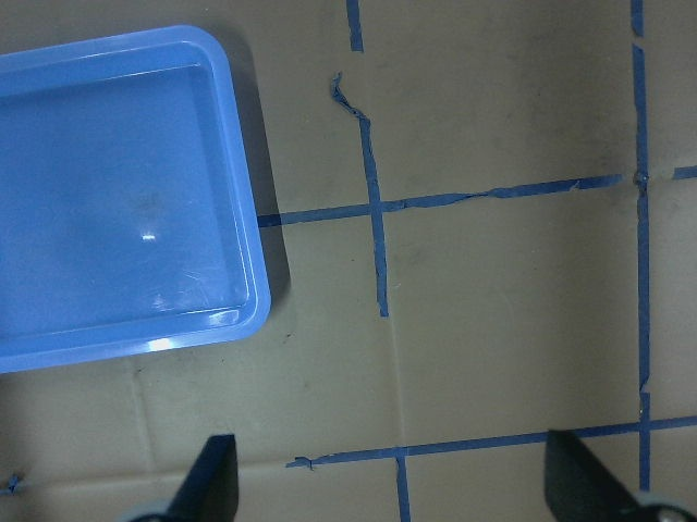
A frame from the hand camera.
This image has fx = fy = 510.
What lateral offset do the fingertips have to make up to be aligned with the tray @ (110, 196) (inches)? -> Something like 9.0 inches to the left.
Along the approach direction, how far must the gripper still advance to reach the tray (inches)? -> 12.0 inches ahead.
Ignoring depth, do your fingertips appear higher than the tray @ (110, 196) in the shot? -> No.
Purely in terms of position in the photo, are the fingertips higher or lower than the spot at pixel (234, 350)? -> The fingertips are lower in the photo.
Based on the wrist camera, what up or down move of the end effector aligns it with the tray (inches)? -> It's 3.3 inches up.
